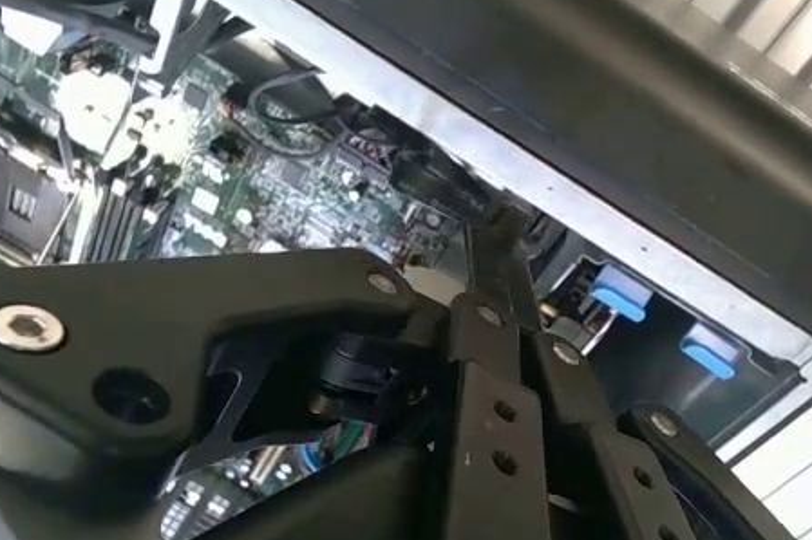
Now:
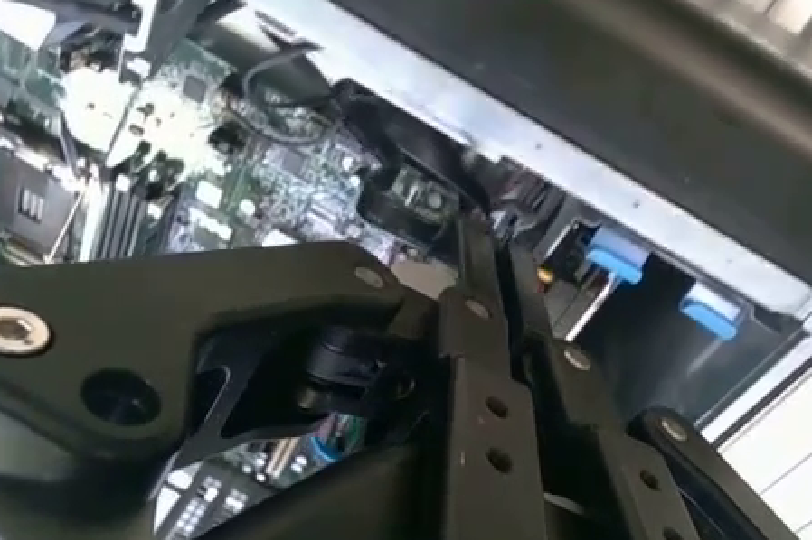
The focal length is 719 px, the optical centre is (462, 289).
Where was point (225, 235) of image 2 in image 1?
[219, 242]
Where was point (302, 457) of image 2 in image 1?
[287, 466]
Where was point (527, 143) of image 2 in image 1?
[537, 185]
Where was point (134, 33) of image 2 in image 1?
[150, 55]
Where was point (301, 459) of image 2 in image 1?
[285, 467]
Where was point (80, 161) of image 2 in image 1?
[76, 163]
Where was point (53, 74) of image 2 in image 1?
[52, 75]
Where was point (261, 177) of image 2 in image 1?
[259, 187]
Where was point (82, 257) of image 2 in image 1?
[72, 258]
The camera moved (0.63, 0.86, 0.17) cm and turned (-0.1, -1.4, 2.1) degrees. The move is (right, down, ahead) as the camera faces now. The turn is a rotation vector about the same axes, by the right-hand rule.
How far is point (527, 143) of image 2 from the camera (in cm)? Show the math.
In image 1: (537, 185)
Lens distortion: small
With the camera's turn undone = (537, 185) rotated by (0.1, 1.4, -2.1) degrees = (551, 180)
Parallax in y = 180 − 143 = 37 px
Pixels from centre = 180 − 289 = -109 px
Depth = (focal length × move down − pixels from centre × move ahead) / parallax = (719 × 0.86 − (-109) × 0.17) / 37 = (618.34 − (-18.53)) / 37 = 636.87 / 37 = 17.2 cm
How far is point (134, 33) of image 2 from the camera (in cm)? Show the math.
In image 1: (150, 55)
Lens distortion: small
With the camera's turn undone = (150, 55) rotated by (0.1, 1.4, -2.1) degrees = (162, 67)
Parallax in y = 67 − 33 = 34 px
Pixels from centre = 67 − 289 = -222 px
Depth = (focal length × move down − pixels from centre × move ahead) / parallax = (719 × 0.86 − (-222) × 0.17) / 34 = (618.34 − (-37.74)) / 34 = 656.08 / 34 = 19.3 cm
